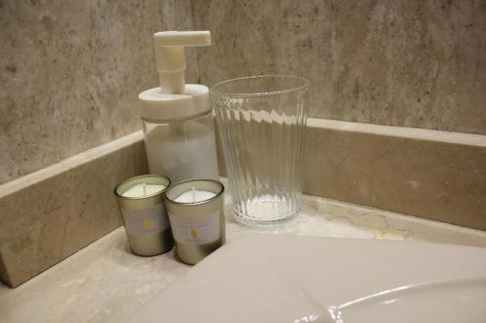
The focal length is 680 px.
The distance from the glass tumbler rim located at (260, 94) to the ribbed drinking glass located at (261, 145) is 61 millimetres.
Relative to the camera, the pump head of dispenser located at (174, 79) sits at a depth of 608 millimetres.
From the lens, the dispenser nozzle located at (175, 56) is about 604 millimetres away.
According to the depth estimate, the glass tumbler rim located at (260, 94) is 595 millimetres from the camera.
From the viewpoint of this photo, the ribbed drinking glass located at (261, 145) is 639 millimetres away.
